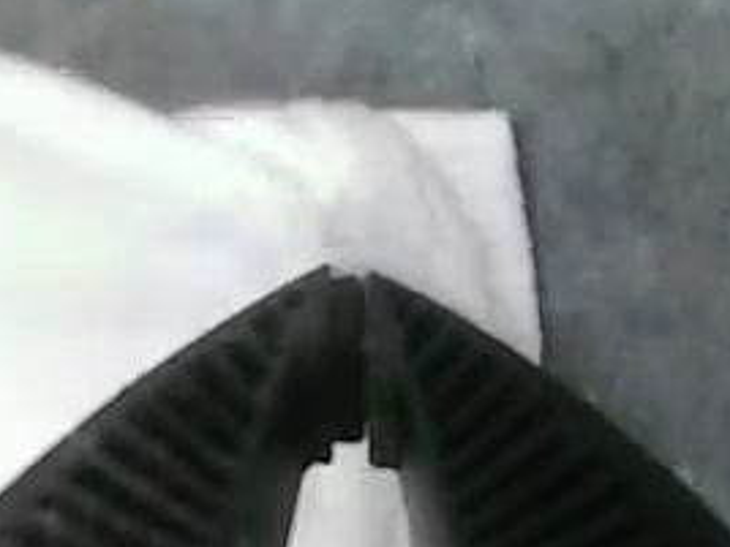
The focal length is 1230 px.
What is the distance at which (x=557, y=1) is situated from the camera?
0.119m

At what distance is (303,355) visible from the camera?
0.118 metres

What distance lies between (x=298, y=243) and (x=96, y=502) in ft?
0.123

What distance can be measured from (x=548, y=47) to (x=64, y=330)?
5.9 cm

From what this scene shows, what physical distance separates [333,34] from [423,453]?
4.2cm

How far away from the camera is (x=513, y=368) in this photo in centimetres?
11.4

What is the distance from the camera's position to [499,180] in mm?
126

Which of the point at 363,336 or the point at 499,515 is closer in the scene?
the point at 499,515

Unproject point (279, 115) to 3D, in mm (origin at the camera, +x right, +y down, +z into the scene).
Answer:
(-9, -16, 125)

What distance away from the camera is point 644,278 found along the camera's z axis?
5.10 inches

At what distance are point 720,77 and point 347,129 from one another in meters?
0.038

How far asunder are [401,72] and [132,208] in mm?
31

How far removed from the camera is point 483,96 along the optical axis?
123 mm

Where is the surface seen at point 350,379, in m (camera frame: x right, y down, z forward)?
(-0.001, 0.011, 0.126)

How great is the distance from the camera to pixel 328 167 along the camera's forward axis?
12.5 cm

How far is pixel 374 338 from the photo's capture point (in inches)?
4.87

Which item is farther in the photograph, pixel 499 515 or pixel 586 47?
pixel 586 47

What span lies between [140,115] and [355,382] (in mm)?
35

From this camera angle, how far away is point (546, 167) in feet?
0.412

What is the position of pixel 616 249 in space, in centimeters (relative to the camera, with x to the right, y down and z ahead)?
(2.6, -0.2, 12.8)
